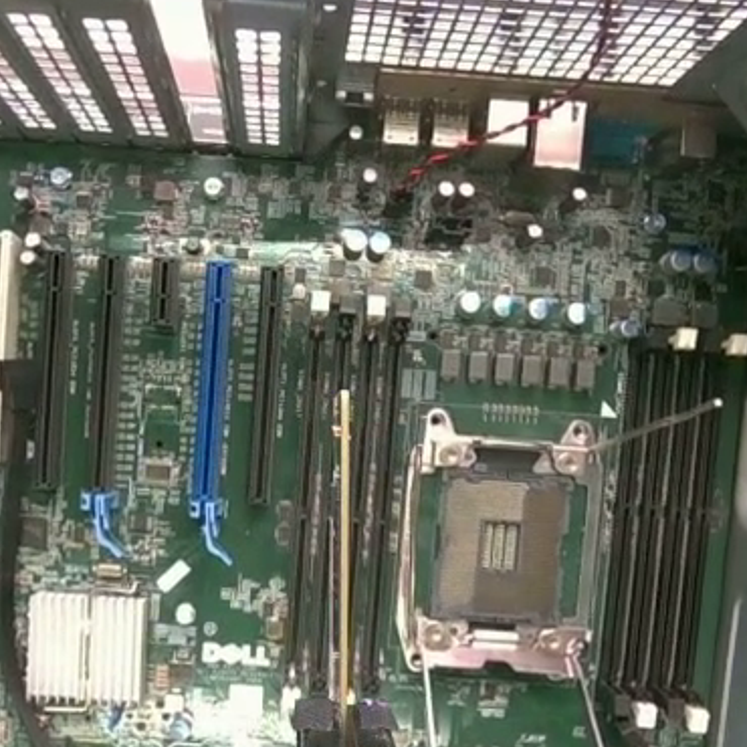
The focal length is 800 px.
The real width of the empty processor socket is roughly 7.7cm.
The estimated distance from the green motherboard at (156, 572) to the empty processor socket at (497, 542) is 13.4cm.
